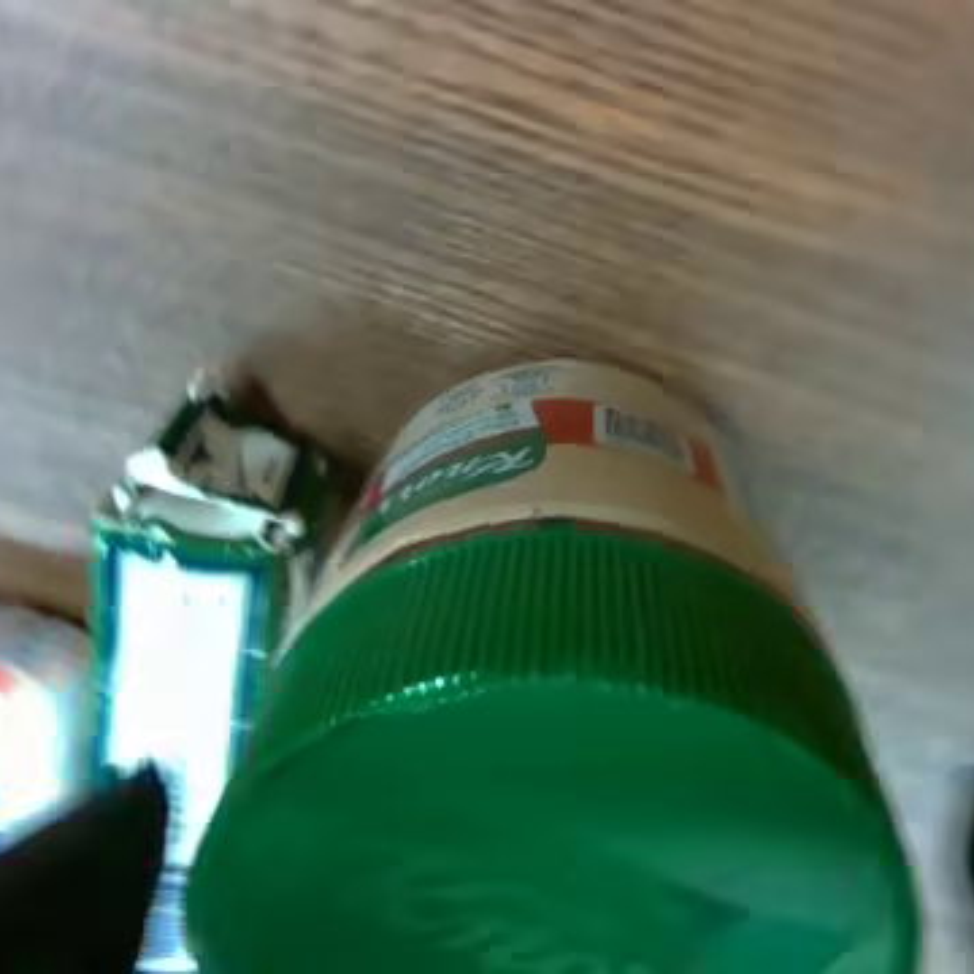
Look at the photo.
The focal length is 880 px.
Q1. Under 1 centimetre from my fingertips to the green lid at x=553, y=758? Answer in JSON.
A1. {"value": false}

